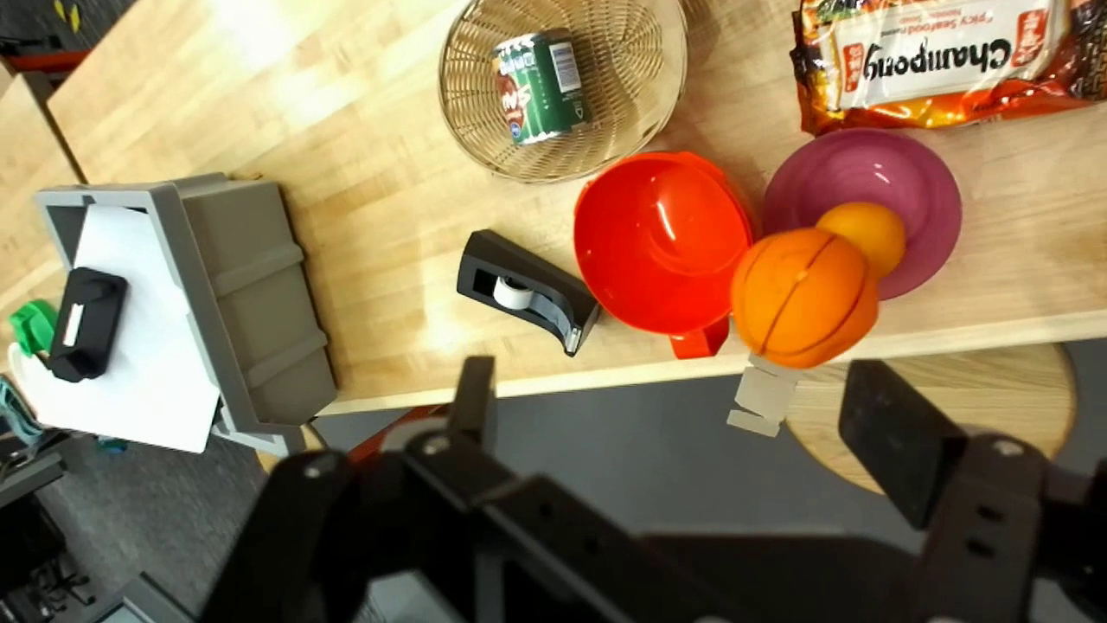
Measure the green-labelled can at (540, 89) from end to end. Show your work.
Physical size ≈ 7.5 cm
Edge pixels: (526, 34), (553, 136)
Size in the image = sqrt((553 - 526)^2 + (136 - 34)^2) = 106 px
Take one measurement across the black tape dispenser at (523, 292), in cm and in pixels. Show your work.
Physical size ≈ 6.0 cm
Edge pixels: (512, 314), (543, 259)
Size in the image = sqrt((543 - 512)^2 + (314 - 259)^2) = 63 px
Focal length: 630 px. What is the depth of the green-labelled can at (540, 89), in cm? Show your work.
Distance from the camera = focal length * physical size / size in the image = 630 * 7.5 / 106 = 44.6 cm
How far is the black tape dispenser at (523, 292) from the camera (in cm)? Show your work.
Distance from the camera = focal length * physical size / size in the image = 630 * 6.0 / 63 = 60.0 cm
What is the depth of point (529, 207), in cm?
60.9
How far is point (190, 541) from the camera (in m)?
4.388
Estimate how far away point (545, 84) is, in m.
0.474
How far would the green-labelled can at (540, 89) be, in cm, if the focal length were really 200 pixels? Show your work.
Distance from the camera = focal length * physical size / size in the image = 200 * 7.5 / 106 = 14.2 cm
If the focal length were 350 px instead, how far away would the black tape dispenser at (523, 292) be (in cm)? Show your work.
Distance from the camera = focal length * physical size / size in the image = 350 * 6.0 / 63 = 33.3 cm
